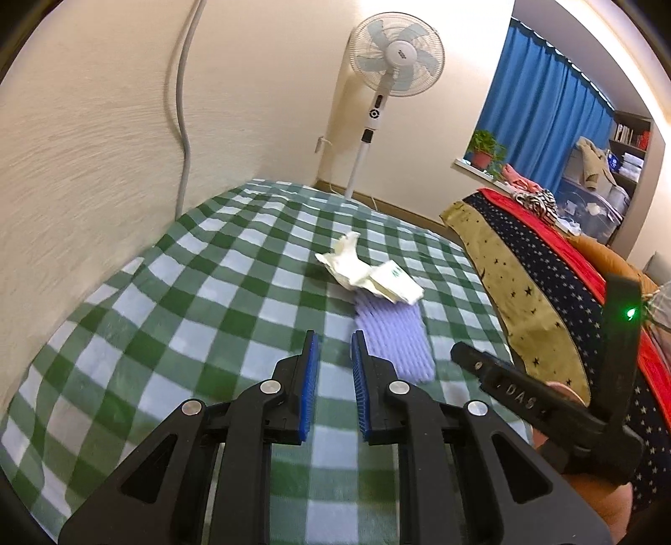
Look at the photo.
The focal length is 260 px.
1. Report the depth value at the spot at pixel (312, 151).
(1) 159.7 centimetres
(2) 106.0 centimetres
2
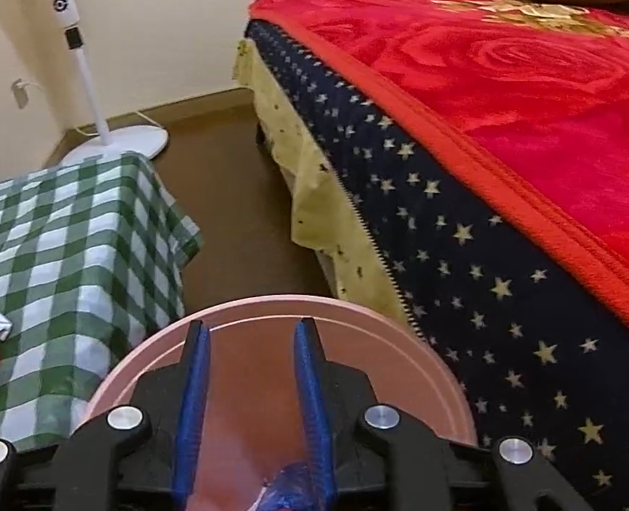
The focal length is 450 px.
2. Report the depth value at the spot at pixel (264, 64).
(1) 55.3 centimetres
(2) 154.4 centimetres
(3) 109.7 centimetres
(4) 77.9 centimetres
4
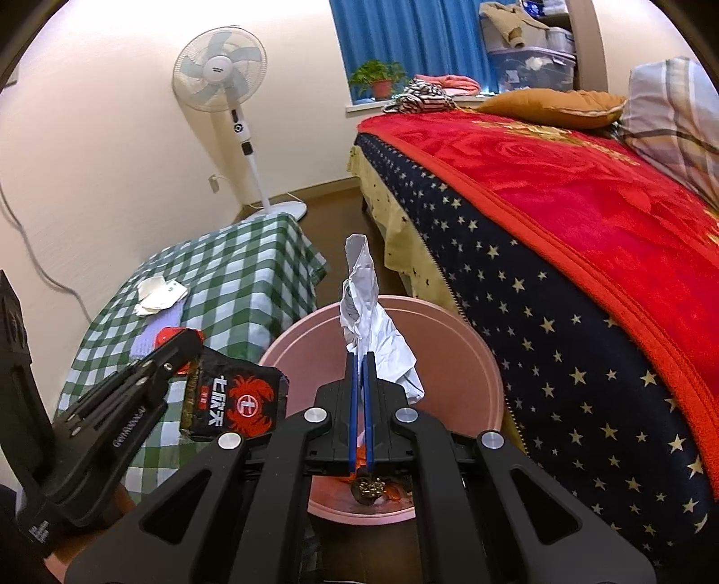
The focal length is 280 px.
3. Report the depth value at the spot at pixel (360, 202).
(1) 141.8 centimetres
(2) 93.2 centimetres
1
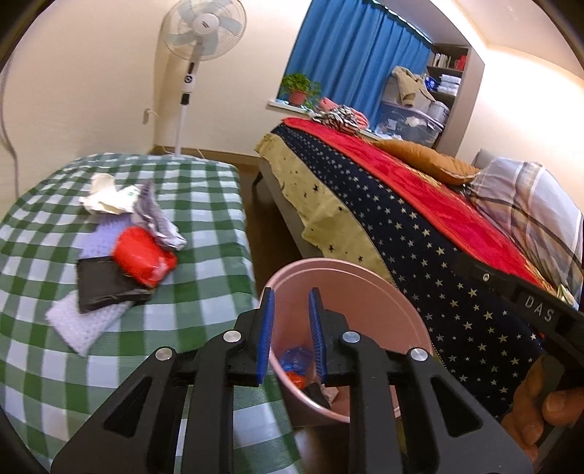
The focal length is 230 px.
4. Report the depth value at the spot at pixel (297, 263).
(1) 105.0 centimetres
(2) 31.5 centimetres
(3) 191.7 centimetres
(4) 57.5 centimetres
2
